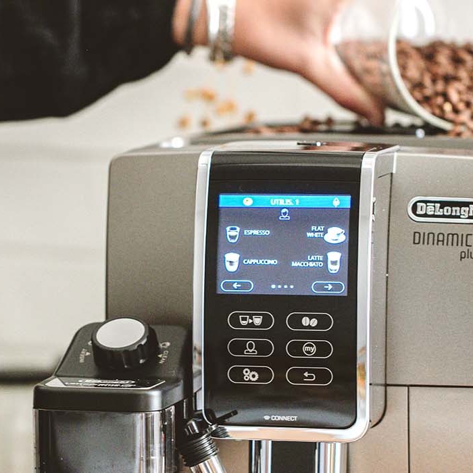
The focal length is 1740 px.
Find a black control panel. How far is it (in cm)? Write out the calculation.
Location: (282, 291)
Edges: (282, 426), (288, 157)
Span in the image = sqrt((288 - 282)^2 + (426 - 157)^2) = 269 px
True span: about 14.7 cm
Depth = focal length * true span / span in the image = 1740 * 14.7 / 269 = 95.1 cm
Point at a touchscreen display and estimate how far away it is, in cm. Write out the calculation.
Location: (283, 244)
Edges: (217, 246), (347, 242)
Span in the image = sqrt((347 - 217)^2 + (246 - 242)^2) = 130 px
True span: about 7.1 cm
Depth = focal length * true span / span in the image = 1740 * 7.1 / 130 = 95.0 cm
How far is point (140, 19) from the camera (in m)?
1.17
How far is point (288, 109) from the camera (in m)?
1.54
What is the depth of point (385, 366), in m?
0.98
